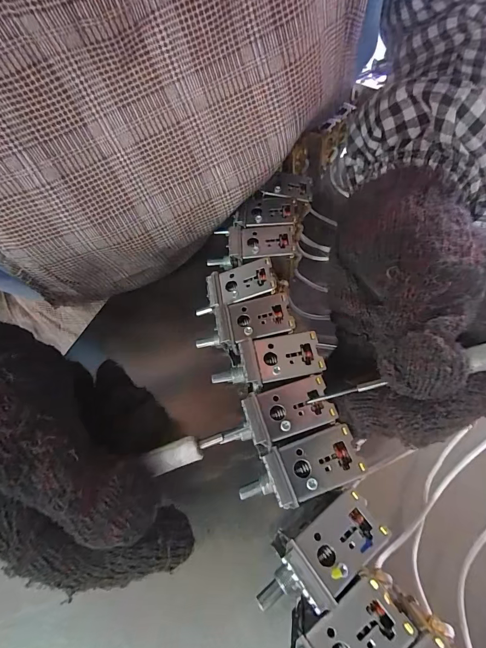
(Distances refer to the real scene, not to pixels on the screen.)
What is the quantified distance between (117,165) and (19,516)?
156 millimetres

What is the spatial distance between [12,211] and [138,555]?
160 mm

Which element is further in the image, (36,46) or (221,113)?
(221,113)

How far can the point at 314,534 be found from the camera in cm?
12.6

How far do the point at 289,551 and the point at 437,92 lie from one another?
0.21 meters

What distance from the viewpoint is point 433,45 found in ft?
0.67

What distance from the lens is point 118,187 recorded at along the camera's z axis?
168 millimetres

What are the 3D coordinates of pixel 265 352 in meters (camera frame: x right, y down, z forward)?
(0.011, 0.014, 0.161)

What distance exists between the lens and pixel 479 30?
0.18 meters

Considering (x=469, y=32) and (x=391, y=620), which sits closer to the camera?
(x=391, y=620)

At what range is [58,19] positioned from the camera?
12.3cm

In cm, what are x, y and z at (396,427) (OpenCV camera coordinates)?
(5.6, 3.7, 12.2)

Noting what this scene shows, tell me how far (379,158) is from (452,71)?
0.06 meters

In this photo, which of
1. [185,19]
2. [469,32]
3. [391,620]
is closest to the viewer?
[391,620]

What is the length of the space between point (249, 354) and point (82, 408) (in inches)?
3.14

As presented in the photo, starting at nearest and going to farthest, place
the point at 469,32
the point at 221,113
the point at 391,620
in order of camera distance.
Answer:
the point at 391,620, the point at 221,113, the point at 469,32

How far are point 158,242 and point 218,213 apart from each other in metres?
0.04

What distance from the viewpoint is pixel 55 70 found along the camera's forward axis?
0.448 ft

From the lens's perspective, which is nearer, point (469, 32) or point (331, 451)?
point (331, 451)

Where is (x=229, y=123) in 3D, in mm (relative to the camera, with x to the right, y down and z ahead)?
(-7, -102, 170)

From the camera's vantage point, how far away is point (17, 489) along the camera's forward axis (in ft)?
0.40

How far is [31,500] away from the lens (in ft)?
0.40

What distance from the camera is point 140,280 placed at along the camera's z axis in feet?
0.77
